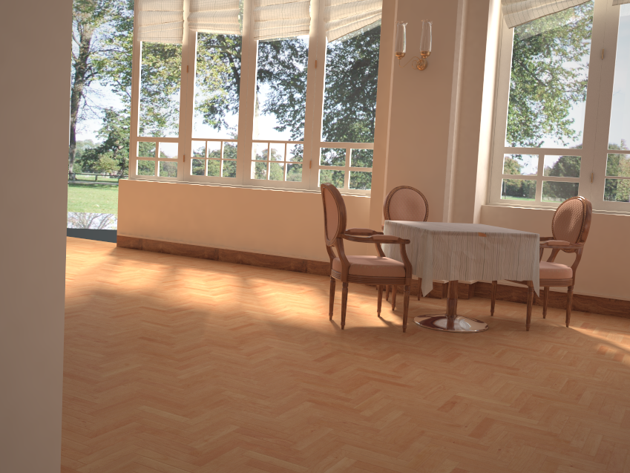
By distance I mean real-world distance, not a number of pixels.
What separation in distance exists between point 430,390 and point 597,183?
3.05 m

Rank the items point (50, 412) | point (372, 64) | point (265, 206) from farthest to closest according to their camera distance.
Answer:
point (265, 206) → point (372, 64) → point (50, 412)

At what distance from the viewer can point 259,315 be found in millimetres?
4514

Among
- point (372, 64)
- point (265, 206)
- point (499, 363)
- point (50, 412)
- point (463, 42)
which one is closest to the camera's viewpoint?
point (50, 412)

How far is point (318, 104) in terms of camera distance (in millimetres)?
6567

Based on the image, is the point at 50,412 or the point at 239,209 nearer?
the point at 50,412

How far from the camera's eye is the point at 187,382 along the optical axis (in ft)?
9.93

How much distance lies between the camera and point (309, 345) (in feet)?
12.4

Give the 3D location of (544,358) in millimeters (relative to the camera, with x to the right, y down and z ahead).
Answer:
(1318, 700, 3757)

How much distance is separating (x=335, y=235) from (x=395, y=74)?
206 centimetres

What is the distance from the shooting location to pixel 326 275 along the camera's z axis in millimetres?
6449

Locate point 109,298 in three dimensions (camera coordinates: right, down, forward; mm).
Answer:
(-1493, 447, 4833)

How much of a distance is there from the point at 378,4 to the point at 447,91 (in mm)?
1323

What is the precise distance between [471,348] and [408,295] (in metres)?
0.53

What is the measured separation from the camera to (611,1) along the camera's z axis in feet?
17.0

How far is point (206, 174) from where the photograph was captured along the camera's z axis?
735 centimetres

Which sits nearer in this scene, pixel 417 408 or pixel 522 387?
pixel 417 408

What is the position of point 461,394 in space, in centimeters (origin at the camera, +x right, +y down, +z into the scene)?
(68, 73, 304)

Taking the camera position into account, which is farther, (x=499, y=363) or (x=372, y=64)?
(x=372, y=64)

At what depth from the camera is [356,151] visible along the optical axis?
6.39 meters

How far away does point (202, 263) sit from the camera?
22.4 feet

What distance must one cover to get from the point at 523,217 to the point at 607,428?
2973 mm

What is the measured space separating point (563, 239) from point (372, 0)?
295 centimetres
